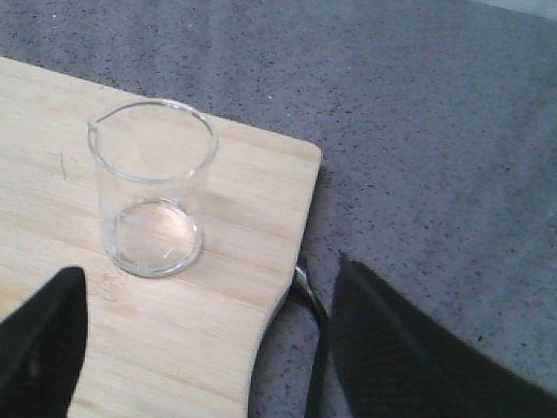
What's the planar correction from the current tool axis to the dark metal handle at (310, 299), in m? 0.042 metres right, 0.070 metres down
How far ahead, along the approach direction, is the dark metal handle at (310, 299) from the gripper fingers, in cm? 9.8 centimetres
